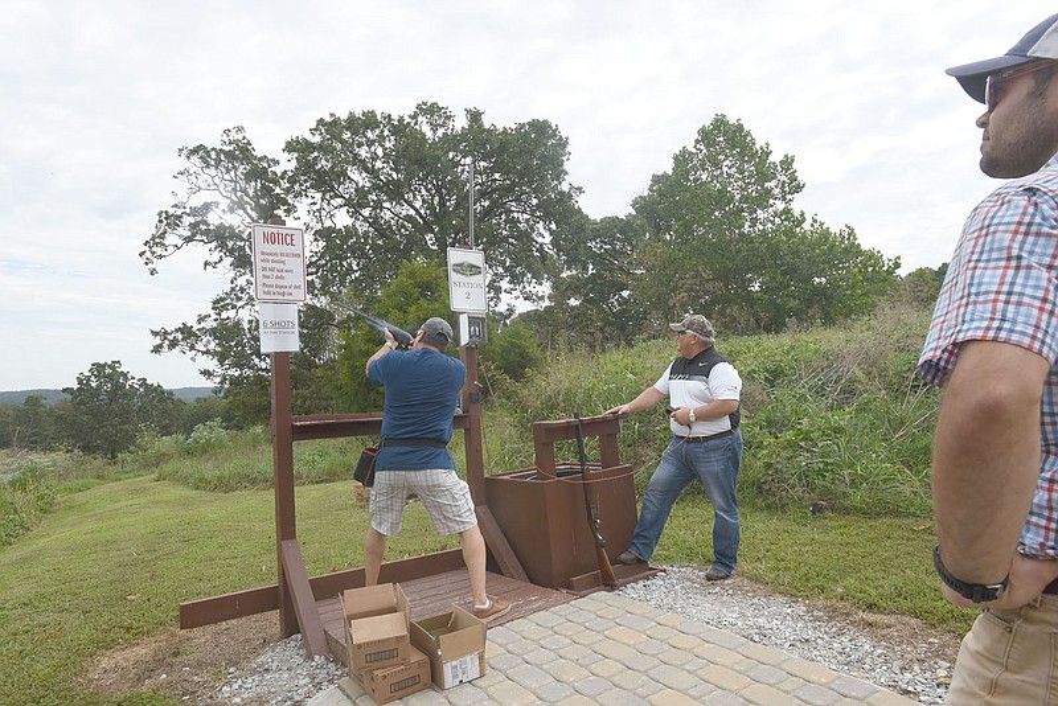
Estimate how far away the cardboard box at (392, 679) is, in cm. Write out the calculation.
Edges: (365, 693), (429, 659)
True span ~ 34.9 cm
Span in pixels = sqrt((429 - 365)**2 + (693 - 659)**2) = 72 px
Focal length ~ 650 px
Distance = focal length * true span / span in pixels = 650 * 34.9 / 72 = 315.1 cm
